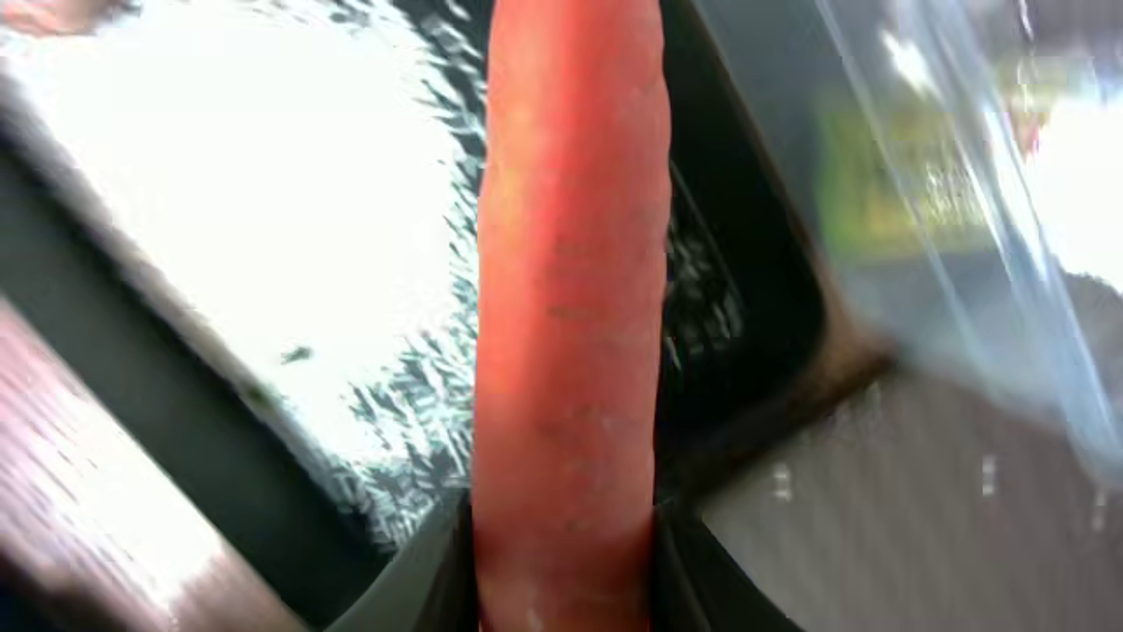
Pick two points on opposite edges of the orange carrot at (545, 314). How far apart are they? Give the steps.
Physical size ≈ 2.5 cm
Opposite edges: (480, 313), (660, 318)
Apparent size = √((660 − 480)² + (318 − 313)²) = 180 px
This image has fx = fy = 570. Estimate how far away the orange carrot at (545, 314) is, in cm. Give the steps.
Distance from the camera = focal length × physical size / apparent size = 570 × 2.5 / 180 = 7.9 cm
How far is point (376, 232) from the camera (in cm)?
18.5
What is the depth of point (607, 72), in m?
0.073
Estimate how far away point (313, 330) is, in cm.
18.7
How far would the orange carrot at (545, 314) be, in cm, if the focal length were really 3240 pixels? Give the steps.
Distance from the camera = focal length × physical size / apparent size = 3240 × 2.5 / 180 = 45.0 cm
